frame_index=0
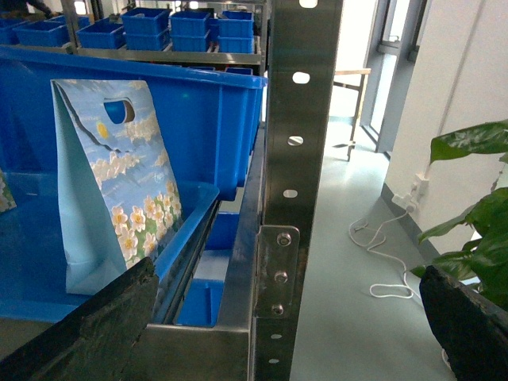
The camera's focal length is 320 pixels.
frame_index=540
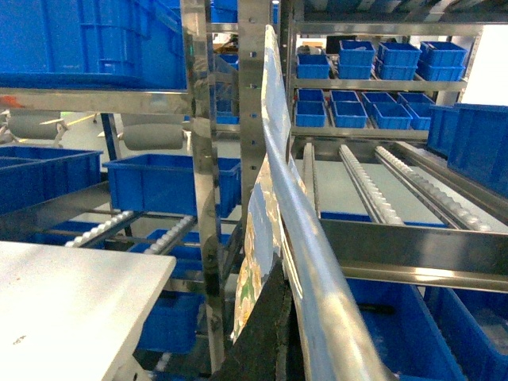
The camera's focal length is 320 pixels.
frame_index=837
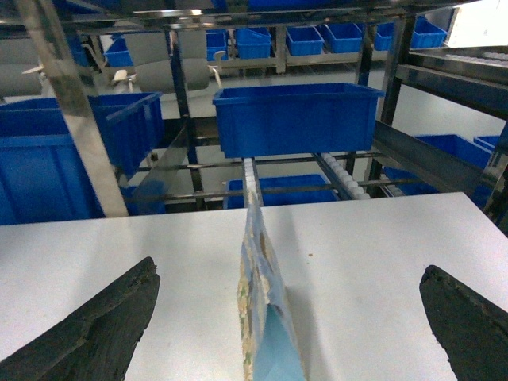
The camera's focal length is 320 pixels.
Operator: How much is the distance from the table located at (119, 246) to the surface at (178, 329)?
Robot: ~17 centimeters
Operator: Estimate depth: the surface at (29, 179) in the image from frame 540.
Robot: ~107 centimeters
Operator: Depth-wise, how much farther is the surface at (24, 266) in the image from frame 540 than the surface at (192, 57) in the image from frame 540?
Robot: ~17 centimeters
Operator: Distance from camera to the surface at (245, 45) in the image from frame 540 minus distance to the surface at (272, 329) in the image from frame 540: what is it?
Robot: ~42 centimeters
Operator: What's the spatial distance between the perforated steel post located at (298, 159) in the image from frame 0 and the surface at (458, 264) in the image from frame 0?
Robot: ~78 centimeters
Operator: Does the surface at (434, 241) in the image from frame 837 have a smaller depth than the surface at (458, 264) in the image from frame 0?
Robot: Yep
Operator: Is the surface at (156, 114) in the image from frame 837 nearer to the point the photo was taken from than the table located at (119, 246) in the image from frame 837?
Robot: Nope
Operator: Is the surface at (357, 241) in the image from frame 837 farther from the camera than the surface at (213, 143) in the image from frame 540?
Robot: Nope
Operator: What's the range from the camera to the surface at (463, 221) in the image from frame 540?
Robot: ~61 centimeters
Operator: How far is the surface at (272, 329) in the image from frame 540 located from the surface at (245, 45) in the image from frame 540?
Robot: ~49 centimeters
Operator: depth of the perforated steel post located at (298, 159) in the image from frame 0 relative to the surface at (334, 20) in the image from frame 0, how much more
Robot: ~5 centimeters
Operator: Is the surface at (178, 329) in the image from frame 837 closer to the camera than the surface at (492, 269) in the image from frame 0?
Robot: Yep
